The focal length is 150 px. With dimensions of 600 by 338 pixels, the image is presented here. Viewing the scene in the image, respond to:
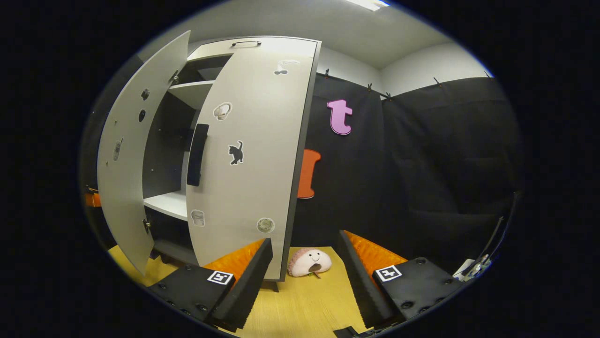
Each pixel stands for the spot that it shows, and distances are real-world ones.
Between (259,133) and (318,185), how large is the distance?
0.683 metres

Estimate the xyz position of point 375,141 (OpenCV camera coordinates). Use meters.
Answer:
(0.587, -0.282, 1.053)

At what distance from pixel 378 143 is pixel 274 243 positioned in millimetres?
1083

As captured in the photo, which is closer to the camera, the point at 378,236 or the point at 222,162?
the point at 222,162

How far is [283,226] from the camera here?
346mm

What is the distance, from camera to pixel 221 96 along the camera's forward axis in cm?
31.5

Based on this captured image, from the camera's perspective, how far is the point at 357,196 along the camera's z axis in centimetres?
107.8

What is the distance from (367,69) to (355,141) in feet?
4.442

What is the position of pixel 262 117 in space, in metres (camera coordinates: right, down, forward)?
(-0.095, -0.156, 0.344)

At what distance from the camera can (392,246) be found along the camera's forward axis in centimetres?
75.5

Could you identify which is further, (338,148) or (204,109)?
(338,148)

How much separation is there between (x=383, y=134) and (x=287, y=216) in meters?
1.066

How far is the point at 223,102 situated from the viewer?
0.317 metres

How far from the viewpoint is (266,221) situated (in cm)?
33.7

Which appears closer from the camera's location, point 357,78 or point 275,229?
point 275,229

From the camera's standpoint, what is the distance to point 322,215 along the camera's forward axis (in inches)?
38.61

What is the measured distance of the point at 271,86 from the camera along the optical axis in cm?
35.4

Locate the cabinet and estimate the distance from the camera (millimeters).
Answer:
[197,94], 513 millimeters
